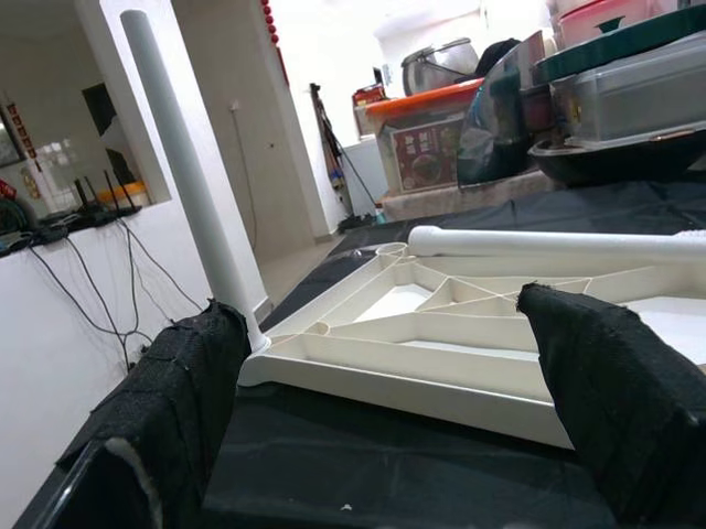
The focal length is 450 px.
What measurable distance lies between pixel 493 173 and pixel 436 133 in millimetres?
196

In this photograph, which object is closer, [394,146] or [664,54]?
[664,54]

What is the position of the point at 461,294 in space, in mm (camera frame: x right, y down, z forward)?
(128, 35, 555)

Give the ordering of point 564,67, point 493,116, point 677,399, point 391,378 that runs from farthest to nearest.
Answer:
point 493,116
point 564,67
point 391,378
point 677,399

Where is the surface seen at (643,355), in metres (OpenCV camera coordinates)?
(0.045, 0.014, 0.070)

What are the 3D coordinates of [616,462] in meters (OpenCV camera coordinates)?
(0.043, 0.032, 0.074)

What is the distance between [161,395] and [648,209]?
0.85 m

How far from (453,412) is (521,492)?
0.07 metres

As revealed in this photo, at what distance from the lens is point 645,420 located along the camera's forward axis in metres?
0.07

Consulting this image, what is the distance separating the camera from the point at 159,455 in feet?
0.21

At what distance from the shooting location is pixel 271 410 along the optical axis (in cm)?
43.9

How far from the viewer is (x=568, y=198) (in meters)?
0.90

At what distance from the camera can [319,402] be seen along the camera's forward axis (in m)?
0.43

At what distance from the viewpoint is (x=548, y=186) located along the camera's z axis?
3.764ft

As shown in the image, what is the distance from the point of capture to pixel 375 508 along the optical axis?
0.998 ft

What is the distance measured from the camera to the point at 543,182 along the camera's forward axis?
1156 millimetres

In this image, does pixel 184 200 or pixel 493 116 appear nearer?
pixel 184 200

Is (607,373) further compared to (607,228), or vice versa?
(607,228)

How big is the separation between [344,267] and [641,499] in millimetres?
713

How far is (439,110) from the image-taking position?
49.12 inches

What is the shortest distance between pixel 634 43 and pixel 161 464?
103.9 centimetres

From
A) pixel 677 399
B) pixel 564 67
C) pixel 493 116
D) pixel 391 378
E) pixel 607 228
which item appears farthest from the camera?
pixel 493 116

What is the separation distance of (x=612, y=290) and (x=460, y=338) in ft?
0.56
